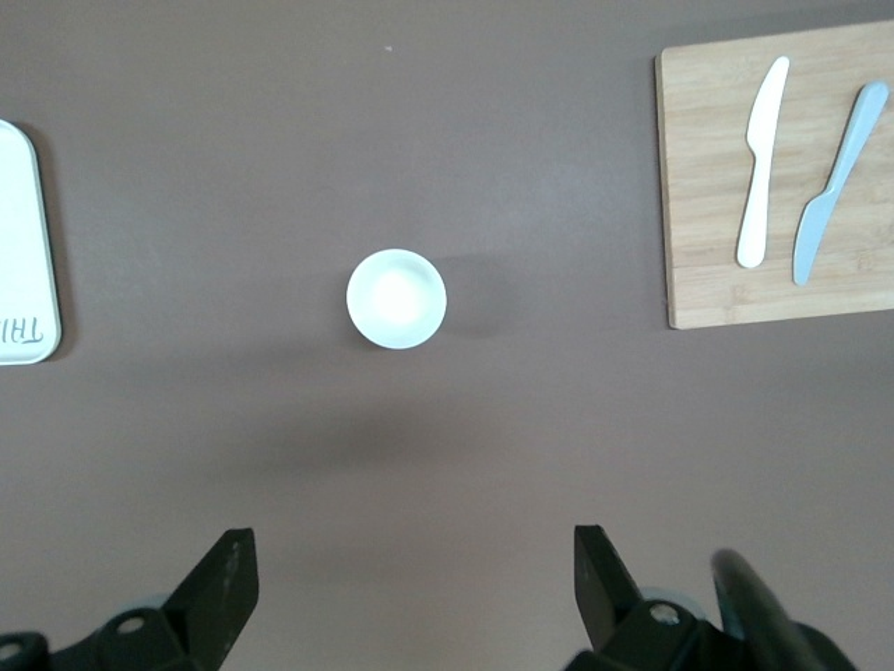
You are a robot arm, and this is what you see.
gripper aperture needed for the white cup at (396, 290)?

7.6 centimetres

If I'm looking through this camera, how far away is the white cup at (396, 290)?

43.8 centimetres

